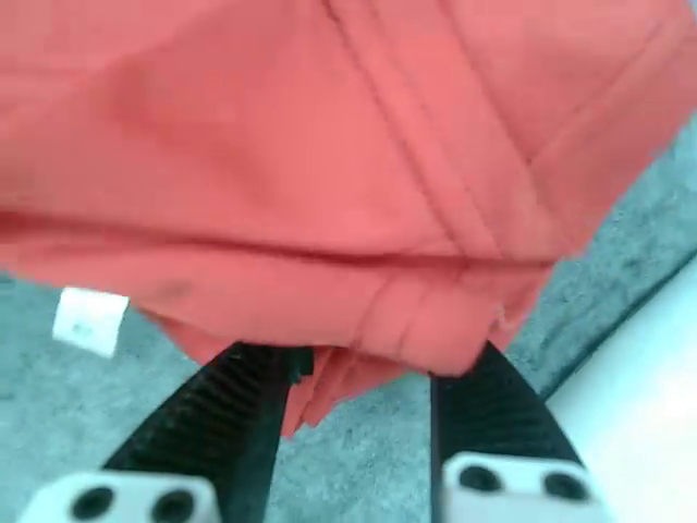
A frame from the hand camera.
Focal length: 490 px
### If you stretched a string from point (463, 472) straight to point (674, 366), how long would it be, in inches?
Roughly 3.8 inches in a straight line.

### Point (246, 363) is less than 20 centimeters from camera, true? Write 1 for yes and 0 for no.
1

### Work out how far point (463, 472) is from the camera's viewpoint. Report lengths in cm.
It's 7.8 centimeters away.

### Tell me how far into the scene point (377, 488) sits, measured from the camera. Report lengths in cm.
Roughly 17.7 centimeters.

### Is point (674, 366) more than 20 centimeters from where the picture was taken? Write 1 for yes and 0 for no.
0

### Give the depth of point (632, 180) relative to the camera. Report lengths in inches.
The camera is 5.4 inches from point (632, 180).

